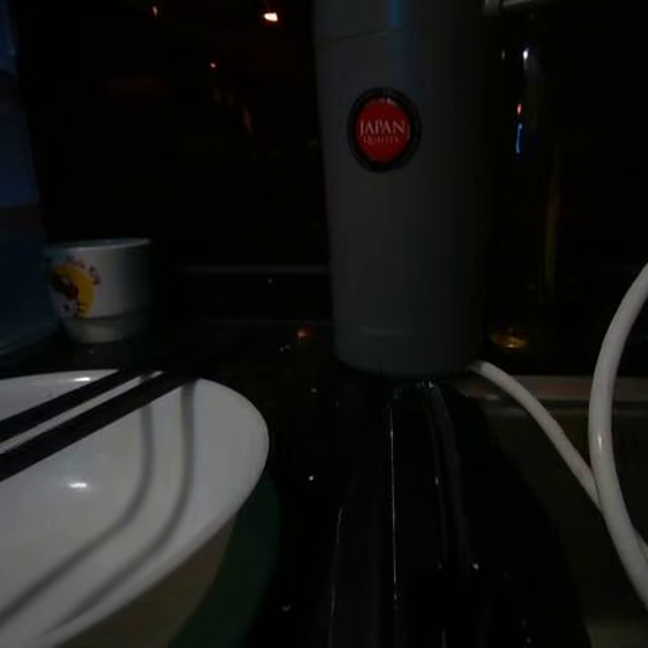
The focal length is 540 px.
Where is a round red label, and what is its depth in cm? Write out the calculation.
Location: (384, 124)
Opposite edges: (384, 89), (384, 169)
Apparent span = 169 - 89 = 80 px
Actual span ~ 4.6 cm
Depth = focal length * actual span / apparent span = 540 * 4.6 / 80 = 31.1 cm
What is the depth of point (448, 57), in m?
0.316
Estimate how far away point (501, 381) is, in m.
0.381
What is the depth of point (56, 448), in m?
0.162
